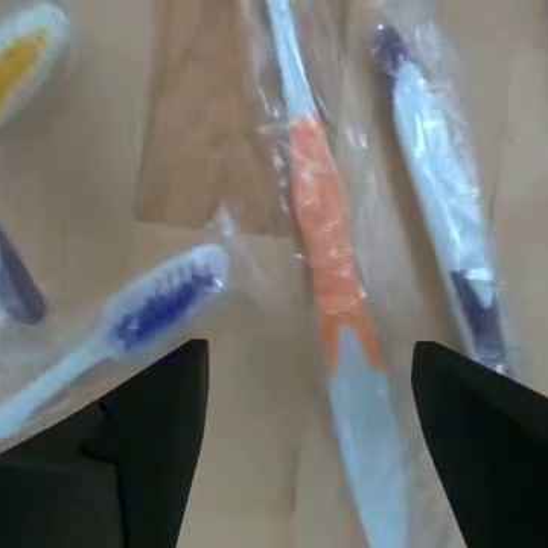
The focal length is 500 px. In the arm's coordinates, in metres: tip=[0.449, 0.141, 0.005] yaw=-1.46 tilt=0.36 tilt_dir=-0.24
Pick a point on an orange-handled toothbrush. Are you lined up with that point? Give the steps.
Orange-handled toothbrush: pixel (329, 276)
Going straight down, the gripper lands at: (300, 349)
Gap right in the picture ≈ 0.007 m
Gap up in the picture ≈ 0.018 m
Picture right, in the arm's axes = (cos(yaw), sin(yaw)) = (cos(-1.46), sin(-1.46)) = (0.111, -0.994)
Picture up, in the arm's axes = (-sin(yaw), cos(yaw)) = (0.994, 0.111)
Move = gap right * picture right + gap up * picture up = 0.007 * (0.111, -0.994) + 0.018 * (0.994, 0.111) = (0.019, -0.005) m
Target = tip + move = (0.449, 0.141) + (0.019, -0.005) = (0.468, 0.136) m
Length of the move = sqrt(0.019^2 + (-0.005)^2) = 0.01965 m
Lined up (within 0.02 m)? 0.01965 < 0.02, so yes
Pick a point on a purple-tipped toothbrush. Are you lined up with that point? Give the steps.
Purple-tipped toothbrush: pixel (445, 215)
Going straight down, the gripper lands at: (300, 349)
Gap right in the picture ≈ 0.037 m
Gap up in the picture ≈ 0.034 m
Picture right, in the arm's axes = (cos(yaw), sin(yaw)) = (cos(-1.46), sin(-1.46)) = (0.111, -0.994)
Picture up, in the arm's axes = (-sin(yaw), cos(yaw)) = (0.994, 0.111)
Move = gap right * picture right + gap up * picture up = 0.037 * (0.111, -0.994) + 0.034 * (0.994, 0.111) = (0.038, -0.033) m
Target = tip + move = (0.449, 0.141) + (0.038, -0.033) = (0.487, 0.108) m
Length of the move = sqrt(0.038^2 + (-0.033)^2) = 0.050 m
Lined up (within 0.02 m)? 0.050 >= 0.02, so no
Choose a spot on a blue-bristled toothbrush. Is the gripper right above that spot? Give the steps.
Blue-bristled toothbrush: pixel (136, 331)
Going straight down, the gripper lands at: (300, 349)
Gap right in the picture ≈ -0.040 m
Gap up in the picture ≈ 0.006 m
Picture right, in the arm's axes = (cos(yaw), sin(yaw)) = (cos(-1.46), sin(-1.46)) = (0.111, -0.994)
Picture up, in the arm's axes = (-sin(yaw), cos(yaw)) = (0.994, 0.111)
Move = gap right * picture right + gap up * picture up = -0.040 * (0.111, -0.994) + 0.006 * (0.994, 0.111) = (0.002, 0.040) m
Target = tip + move = (0.449, 0.141) + (0.002, 0.040) = (0.451, 0.181) m
Length of the move = sqrt(0.002^2 + 0.040^2) = 0.040 m
Lined up (within 0.02 m)? 0.040 >= 0.02, so no
